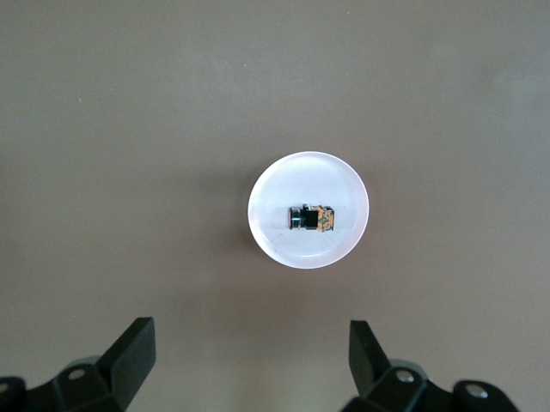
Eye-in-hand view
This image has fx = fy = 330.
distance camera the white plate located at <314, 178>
50.9 cm.

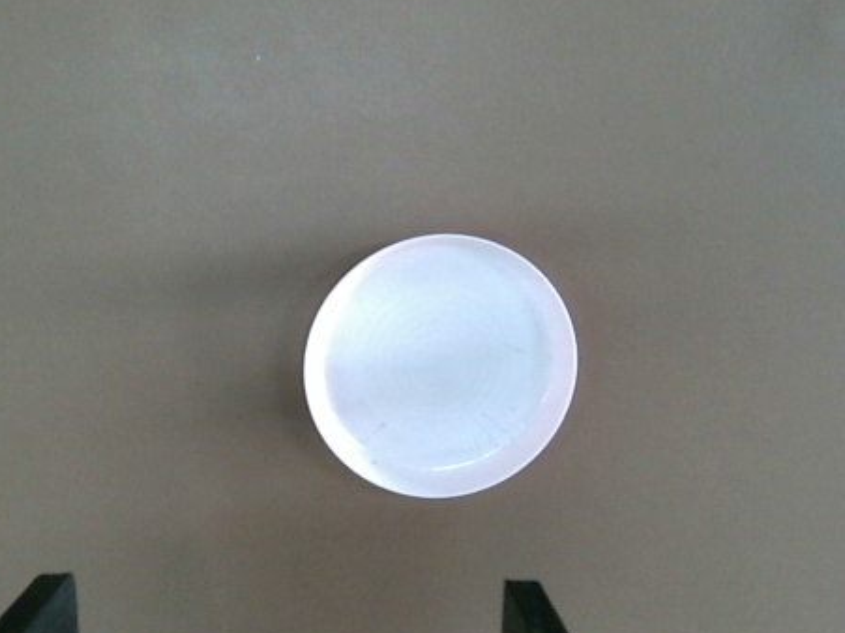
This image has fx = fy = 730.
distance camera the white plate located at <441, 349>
49.9 cm.

